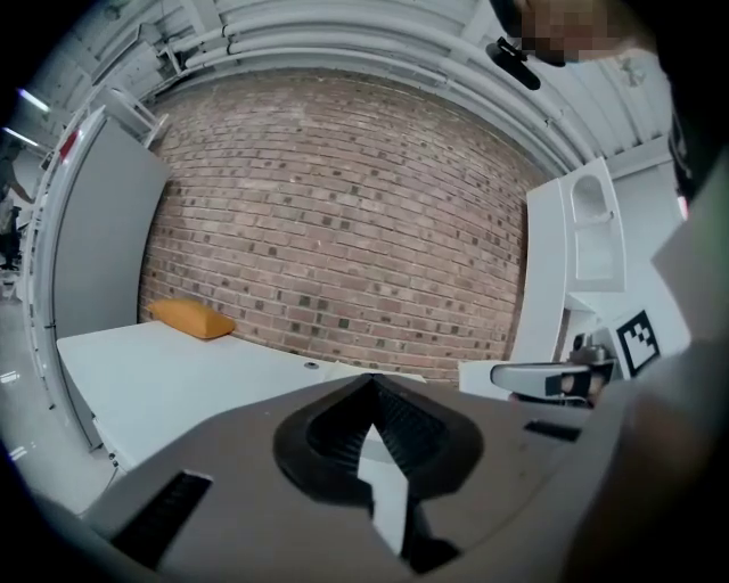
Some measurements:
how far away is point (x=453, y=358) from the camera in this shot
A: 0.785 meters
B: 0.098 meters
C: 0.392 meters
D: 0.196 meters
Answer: A
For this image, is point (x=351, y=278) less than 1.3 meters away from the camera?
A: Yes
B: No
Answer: A
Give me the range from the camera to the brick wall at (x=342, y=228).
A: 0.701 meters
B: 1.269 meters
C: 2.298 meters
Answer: A
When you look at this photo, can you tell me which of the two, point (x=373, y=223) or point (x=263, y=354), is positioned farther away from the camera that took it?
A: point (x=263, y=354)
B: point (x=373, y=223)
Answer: B
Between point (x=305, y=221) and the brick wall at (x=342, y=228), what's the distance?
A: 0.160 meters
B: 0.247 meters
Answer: A
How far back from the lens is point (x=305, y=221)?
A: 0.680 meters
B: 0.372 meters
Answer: A
